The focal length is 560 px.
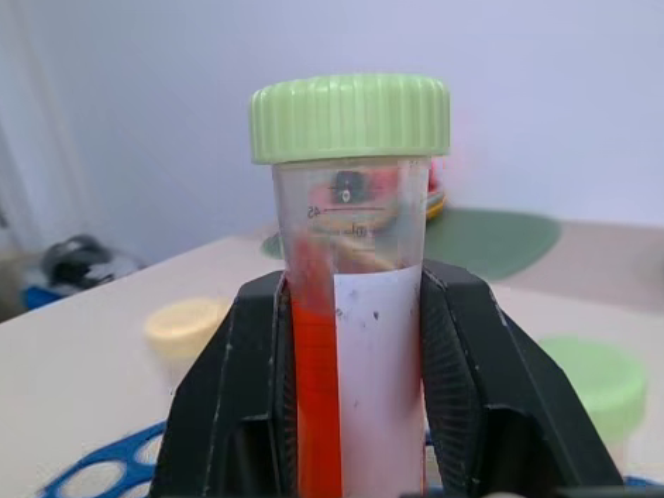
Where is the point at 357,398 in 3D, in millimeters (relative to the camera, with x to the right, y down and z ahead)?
(4, 24, 89)

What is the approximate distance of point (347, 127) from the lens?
7.7 centimetres

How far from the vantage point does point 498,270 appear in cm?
51.5

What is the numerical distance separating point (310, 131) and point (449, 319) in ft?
0.106

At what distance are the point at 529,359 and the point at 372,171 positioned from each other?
0.033m

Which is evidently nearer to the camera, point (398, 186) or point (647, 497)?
point (647, 497)

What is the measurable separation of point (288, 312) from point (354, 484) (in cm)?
3.2

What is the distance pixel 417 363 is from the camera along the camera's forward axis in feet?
0.308

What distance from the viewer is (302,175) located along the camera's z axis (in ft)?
0.273

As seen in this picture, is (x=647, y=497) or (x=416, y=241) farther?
(x=416, y=241)

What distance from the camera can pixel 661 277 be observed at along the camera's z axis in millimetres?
451

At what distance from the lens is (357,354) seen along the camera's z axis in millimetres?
87

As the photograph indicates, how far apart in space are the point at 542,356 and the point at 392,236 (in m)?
0.027

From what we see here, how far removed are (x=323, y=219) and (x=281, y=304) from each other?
15mm

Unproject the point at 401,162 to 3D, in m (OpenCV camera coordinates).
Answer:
(0.010, -0.013, 0.083)

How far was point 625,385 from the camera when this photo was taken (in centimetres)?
12.8

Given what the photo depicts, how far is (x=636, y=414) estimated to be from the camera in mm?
128

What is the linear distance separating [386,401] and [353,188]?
0.035 meters

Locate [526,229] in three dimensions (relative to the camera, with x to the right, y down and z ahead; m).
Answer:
(0.207, -0.021, 0.606)

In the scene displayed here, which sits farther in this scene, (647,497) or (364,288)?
(364,288)

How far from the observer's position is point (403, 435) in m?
0.094
